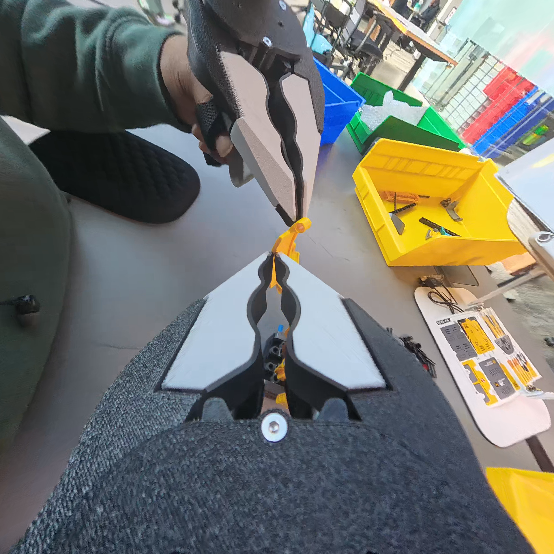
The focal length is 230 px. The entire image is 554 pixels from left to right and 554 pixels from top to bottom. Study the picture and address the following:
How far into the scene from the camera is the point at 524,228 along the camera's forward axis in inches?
11.34

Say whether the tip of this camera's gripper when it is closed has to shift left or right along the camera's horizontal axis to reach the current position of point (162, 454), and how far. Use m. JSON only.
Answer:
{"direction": "left", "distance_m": 0.023}

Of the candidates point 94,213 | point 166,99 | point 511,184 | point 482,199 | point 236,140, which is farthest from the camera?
point 482,199

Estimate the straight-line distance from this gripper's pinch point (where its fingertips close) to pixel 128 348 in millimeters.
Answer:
169

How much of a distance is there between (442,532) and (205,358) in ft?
0.20

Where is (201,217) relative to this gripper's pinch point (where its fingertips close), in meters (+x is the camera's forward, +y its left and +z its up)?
(0.165, 0.104, 0.066)

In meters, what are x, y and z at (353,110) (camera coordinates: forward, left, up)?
(0.502, -0.166, 0.360)

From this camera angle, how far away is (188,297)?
0.26m

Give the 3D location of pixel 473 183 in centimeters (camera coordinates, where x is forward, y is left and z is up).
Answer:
(51.1, -43.1, 20.5)

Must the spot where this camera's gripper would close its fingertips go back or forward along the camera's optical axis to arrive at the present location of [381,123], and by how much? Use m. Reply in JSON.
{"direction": "forward", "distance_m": 0.372}

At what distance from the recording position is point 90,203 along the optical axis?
0.891 feet

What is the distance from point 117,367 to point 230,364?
190 mm

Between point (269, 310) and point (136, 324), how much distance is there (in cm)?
13.9

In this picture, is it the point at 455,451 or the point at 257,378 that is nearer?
the point at 455,451

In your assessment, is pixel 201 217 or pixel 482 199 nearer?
pixel 201 217

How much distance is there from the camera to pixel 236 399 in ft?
0.23

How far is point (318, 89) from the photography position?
0.539 feet

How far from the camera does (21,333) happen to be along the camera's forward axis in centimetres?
16.4

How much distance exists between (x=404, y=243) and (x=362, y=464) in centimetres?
46.7

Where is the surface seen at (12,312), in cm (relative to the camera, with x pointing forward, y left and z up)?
(15.9, 18.1, -2.4)

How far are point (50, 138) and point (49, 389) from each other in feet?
0.92

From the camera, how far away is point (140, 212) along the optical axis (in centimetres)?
27.6

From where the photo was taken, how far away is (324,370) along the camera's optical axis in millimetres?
68

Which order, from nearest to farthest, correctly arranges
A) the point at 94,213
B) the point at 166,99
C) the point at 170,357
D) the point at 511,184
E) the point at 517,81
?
1. the point at 170,357
2. the point at 166,99
3. the point at 94,213
4. the point at 511,184
5. the point at 517,81

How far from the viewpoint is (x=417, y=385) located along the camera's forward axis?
0.211 ft

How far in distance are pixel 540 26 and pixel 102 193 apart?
18.592ft

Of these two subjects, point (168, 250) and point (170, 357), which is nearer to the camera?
point (170, 357)
